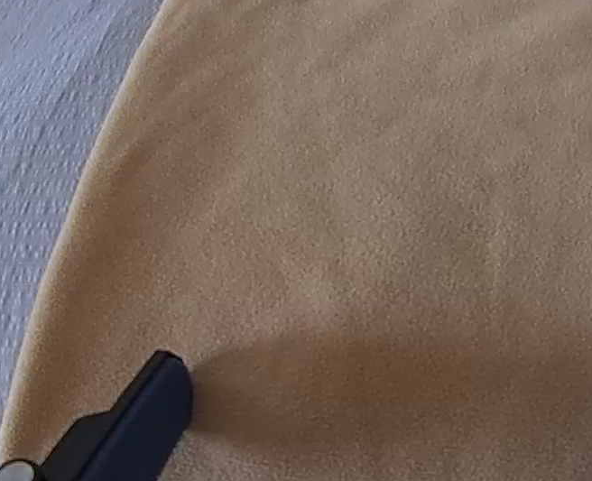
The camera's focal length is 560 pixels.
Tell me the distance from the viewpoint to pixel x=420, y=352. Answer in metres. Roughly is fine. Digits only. 0.11
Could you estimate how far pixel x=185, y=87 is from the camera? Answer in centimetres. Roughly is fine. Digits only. 16
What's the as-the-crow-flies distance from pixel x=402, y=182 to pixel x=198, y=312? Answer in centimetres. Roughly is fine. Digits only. 6
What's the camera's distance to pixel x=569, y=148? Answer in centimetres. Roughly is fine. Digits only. 13
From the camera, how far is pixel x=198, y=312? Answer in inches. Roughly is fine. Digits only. 5
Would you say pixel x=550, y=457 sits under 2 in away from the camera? No.
